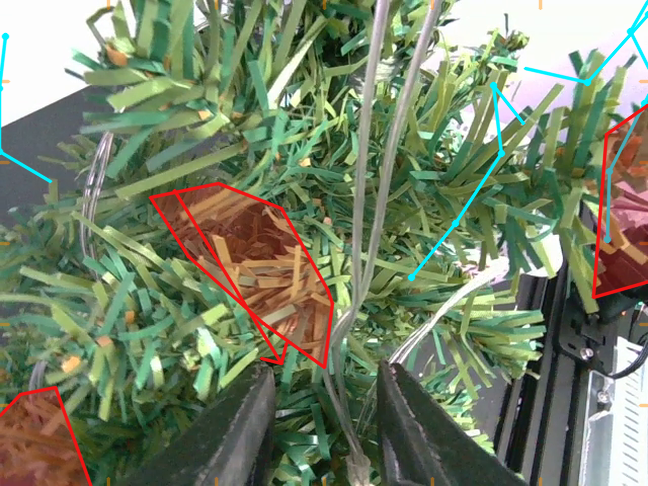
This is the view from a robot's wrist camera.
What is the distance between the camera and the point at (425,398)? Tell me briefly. Estimated at 0.072 meters.
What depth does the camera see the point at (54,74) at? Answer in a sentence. I'd estimate 0.547 meters.
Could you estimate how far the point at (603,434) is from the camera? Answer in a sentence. I'd say 0.431 meters.
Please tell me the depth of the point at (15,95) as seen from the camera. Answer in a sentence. That's 0.516 meters.
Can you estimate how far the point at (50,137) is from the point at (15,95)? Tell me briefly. Just about 0.065 meters.
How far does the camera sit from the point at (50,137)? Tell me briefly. About 0.526 meters.
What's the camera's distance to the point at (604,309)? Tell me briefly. Roughly 0.500 meters from the viewpoint.
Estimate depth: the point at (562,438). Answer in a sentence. It's roughly 0.423 meters from the lens.
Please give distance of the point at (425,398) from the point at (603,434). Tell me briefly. Close to 0.493 meters.
